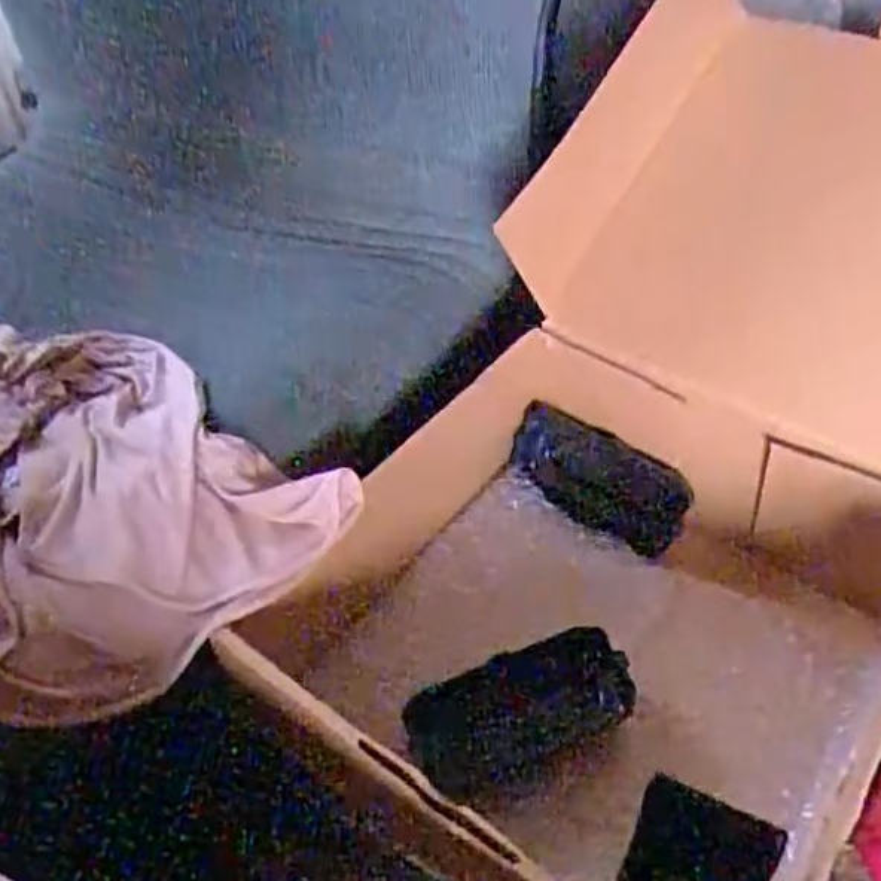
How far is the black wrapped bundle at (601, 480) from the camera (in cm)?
54.8
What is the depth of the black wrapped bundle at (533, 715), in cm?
44.9
